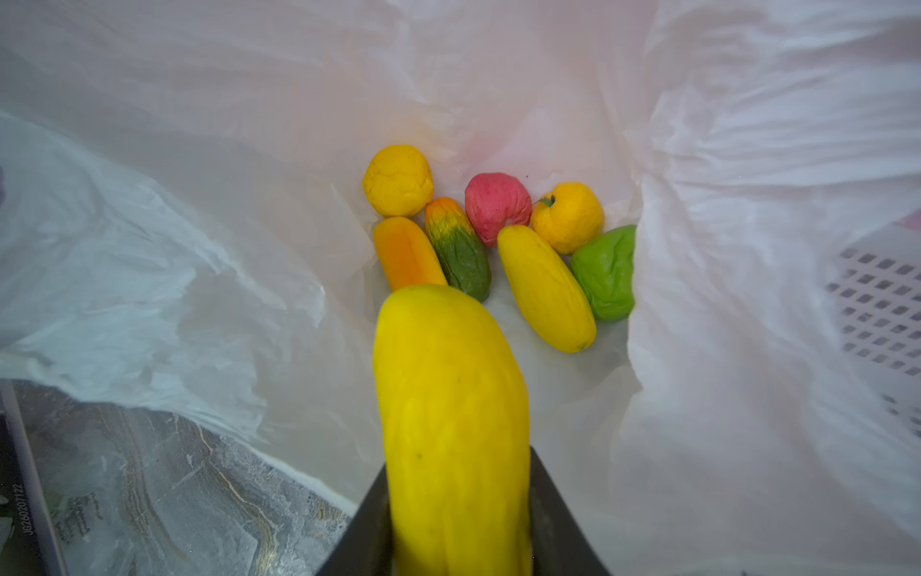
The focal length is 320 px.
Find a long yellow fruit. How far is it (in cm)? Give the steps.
Position in the image: (449, 389)
Endpoints: (383, 432), (529, 428)
Span in the image = √((529 − 383)² + (432 − 428)²) = 146 px
Real span ≈ 3.4 cm
Distance from the camera = focal length × real span ÷ span in the image = 320 × 3.4 ÷ 146 = 7.5 cm
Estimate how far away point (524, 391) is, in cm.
8.0
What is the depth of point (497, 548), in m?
0.066
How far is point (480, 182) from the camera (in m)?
0.314
